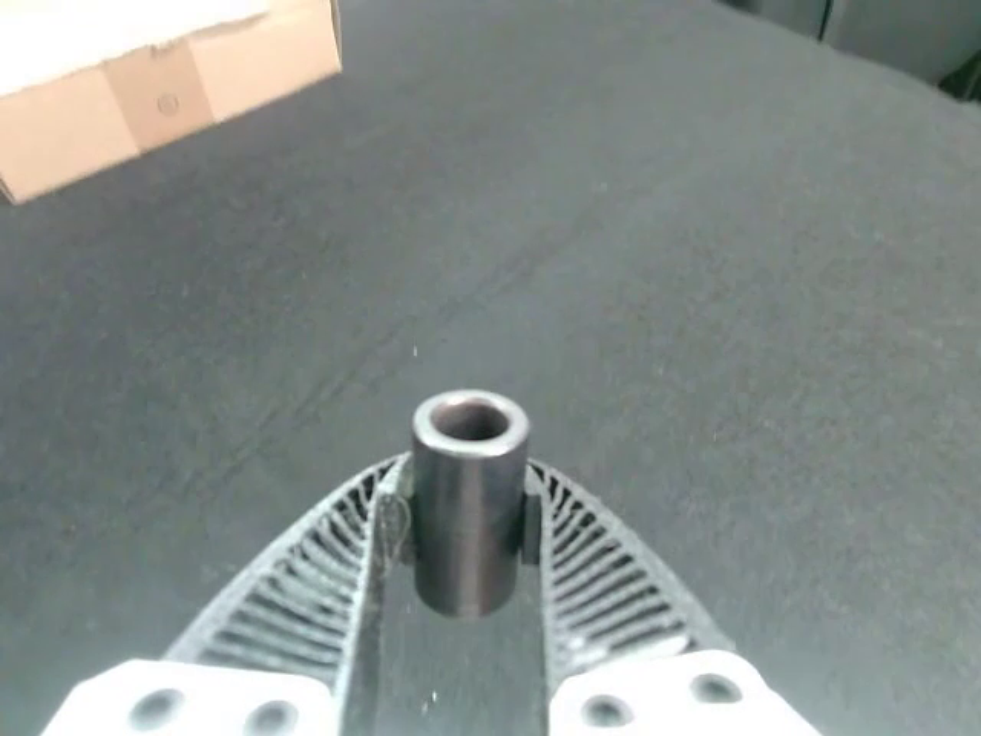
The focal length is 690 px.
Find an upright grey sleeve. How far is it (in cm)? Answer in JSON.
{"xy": [463, 477], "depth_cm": 11.2}
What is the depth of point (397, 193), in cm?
34.2
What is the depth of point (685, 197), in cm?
34.0
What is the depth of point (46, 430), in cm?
25.9
